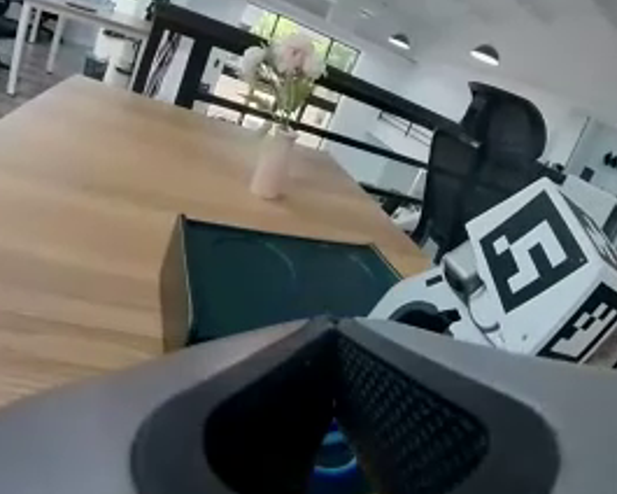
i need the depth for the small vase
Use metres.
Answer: 0.61 m
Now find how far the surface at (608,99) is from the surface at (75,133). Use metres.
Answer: 6.74 m
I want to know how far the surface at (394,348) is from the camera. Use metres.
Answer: 0.10 m
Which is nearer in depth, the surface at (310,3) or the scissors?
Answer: I can't tell, because I don't see any scissors.
